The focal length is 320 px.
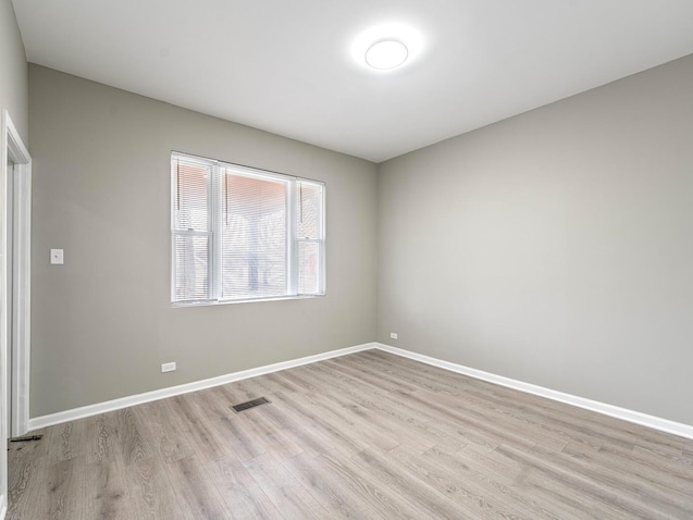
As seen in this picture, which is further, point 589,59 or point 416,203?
point 416,203

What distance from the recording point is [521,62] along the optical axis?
2575 millimetres

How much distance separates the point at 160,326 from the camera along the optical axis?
3180mm

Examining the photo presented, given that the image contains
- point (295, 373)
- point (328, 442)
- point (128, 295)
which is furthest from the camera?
point (295, 373)

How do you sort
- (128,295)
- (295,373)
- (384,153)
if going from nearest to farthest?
1. (128,295)
2. (295,373)
3. (384,153)

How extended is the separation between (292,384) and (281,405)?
0.50 meters

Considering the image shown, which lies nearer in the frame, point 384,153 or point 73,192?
point 73,192

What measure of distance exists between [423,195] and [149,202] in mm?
3301

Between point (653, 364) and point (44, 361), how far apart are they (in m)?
5.01

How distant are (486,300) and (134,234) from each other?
3.81 metres

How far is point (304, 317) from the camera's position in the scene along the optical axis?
4.29m

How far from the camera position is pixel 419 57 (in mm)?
2515

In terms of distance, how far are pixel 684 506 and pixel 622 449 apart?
54 centimetres

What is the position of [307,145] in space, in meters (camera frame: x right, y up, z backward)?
(-0.53, 1.56, -4.35)

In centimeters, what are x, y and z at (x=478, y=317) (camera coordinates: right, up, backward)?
(158, -68, -382)

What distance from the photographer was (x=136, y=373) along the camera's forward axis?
3035mm

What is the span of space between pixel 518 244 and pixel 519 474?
2.25 metres

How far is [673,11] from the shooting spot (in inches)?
81.3

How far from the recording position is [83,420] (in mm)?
2721

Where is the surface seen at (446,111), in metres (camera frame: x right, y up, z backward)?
(1.07, 1.58, -3.40)

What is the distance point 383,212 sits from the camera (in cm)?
507

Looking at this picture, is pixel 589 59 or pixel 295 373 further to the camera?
pixel 295 373

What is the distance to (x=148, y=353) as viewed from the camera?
10.2 feet
